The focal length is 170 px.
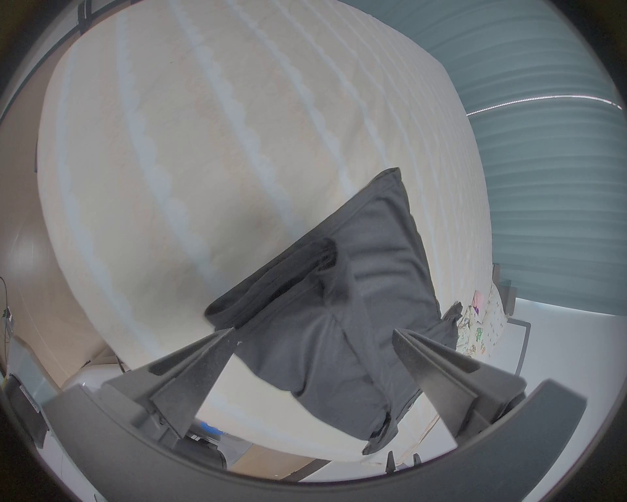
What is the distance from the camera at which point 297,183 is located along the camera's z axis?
14.3 cm

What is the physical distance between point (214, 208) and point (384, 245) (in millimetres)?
178

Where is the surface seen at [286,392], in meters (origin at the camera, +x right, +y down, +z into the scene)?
(-0.028, 0.151, 0.147)

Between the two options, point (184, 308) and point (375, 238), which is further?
point (375, 238)

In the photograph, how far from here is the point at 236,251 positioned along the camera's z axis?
0.407 feet

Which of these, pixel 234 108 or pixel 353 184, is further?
pixel 353 184

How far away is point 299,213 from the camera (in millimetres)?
147

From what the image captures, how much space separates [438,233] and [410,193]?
0.125 m

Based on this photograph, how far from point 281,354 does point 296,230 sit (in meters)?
0.114

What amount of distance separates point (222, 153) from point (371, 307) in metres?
0.216

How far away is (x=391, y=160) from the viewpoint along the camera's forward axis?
20.2 centimetres

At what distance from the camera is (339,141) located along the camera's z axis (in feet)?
0.528

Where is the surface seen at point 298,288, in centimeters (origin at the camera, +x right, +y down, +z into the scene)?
(-1.2, 3.2, 14.6)

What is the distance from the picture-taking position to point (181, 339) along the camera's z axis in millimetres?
105

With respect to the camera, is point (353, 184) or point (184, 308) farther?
point (353, 184)

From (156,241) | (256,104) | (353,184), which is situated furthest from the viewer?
(353,184)

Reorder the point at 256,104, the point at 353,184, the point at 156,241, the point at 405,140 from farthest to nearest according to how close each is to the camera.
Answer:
the point at 405,140 → the point at 353,184 → the point at 256,104 → the point at 156,241

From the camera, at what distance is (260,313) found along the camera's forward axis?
0.132m

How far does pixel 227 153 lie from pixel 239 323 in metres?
0.135

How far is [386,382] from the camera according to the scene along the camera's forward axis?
0.770 ft

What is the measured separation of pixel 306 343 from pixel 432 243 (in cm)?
27.5

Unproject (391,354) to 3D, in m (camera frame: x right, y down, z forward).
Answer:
(0.124, 0.163, 0.227)

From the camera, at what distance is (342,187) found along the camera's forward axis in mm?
167
